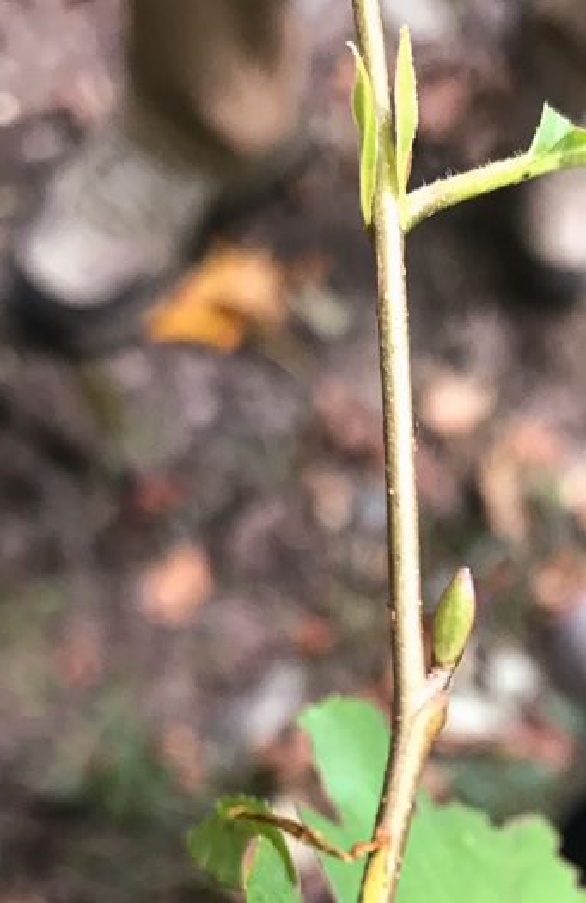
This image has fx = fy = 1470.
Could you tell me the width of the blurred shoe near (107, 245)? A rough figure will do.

around 4 in

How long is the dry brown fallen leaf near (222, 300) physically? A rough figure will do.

around 4 in

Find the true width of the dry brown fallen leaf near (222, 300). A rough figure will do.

around 2 in

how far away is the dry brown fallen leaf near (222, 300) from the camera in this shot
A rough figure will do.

around 35 in

